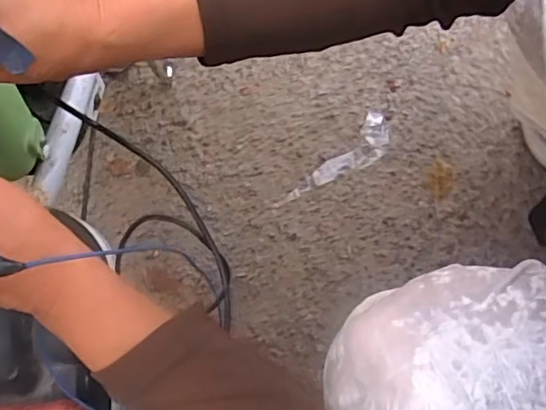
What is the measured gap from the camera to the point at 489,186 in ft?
2.524

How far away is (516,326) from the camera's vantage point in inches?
14.48

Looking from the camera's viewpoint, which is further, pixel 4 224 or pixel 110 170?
pixel 110 170

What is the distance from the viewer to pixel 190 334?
31.4cm

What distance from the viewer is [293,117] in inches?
31.33

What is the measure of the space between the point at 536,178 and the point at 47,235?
676 mm

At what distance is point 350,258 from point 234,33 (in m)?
0.445

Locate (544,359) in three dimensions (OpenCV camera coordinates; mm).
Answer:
(165, 94, 353)

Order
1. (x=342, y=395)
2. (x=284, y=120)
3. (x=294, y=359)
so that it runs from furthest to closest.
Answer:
(x=284, y=120) → (x=294, y=359) → (x=342, y=395)

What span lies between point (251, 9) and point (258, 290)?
44.7cm

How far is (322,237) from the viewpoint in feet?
2.468

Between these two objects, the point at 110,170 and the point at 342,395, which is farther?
the point at 110,170

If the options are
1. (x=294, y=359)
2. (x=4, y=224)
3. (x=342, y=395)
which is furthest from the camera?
(x=294, y=359)

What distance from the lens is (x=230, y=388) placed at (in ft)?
1.003

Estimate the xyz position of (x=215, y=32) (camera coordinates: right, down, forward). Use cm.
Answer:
(-3.4, -10.3, 34.7)

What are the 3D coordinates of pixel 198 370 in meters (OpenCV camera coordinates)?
(-0.039, 0.085, 0.299)

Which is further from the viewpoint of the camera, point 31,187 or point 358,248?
point 358,248

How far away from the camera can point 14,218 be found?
10.98 inches

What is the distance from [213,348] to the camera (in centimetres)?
32.1

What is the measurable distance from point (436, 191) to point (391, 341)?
457 millimetres

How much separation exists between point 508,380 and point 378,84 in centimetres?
53.8

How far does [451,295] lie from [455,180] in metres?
0.414

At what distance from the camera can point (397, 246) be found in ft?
2.454
